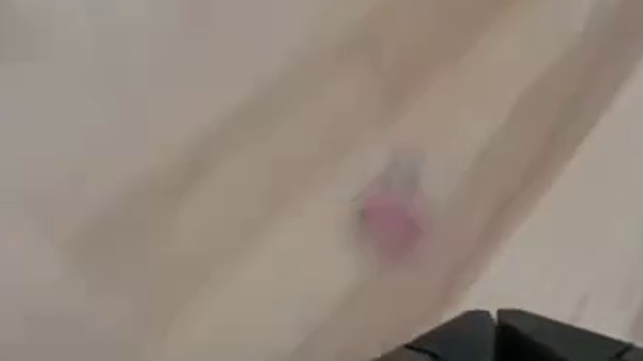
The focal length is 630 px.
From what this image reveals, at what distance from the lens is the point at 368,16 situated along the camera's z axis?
19.9cm

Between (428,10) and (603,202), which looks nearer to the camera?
(603,202)

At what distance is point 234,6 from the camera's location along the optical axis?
196 mm

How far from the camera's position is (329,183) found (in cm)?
16.2

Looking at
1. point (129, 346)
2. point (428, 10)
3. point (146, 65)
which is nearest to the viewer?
point (129, 346)

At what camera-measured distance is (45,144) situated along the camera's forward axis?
0.539ft

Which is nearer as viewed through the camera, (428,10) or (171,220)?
(171,220)

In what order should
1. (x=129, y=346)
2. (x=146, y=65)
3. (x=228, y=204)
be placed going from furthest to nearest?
(x=146, y=65) > (x=228, y=204) > (x=129, y=346)

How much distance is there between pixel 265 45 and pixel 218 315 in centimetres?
8.3

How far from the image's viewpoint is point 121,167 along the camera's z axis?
0.162m

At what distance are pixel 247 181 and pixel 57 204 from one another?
0.042m

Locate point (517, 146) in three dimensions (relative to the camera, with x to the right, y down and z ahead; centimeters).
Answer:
(5.5, -1.0, 17.3)

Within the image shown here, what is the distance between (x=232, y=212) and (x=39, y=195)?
0.140 ft

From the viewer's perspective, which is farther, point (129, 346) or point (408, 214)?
point (408, 214)

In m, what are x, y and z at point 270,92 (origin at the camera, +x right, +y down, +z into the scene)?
(-0.013, -0.024, 0.179)

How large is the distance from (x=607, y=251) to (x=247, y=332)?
0.304 feet

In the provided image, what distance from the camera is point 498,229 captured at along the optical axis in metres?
0.157

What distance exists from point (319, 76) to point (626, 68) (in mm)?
99

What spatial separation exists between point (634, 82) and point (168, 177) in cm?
14.3

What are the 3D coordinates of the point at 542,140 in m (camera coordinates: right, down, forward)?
(0.063, -0.012, 0.175)

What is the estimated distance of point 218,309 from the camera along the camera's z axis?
142mm

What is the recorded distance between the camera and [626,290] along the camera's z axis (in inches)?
5.83

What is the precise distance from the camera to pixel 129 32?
0.615ft
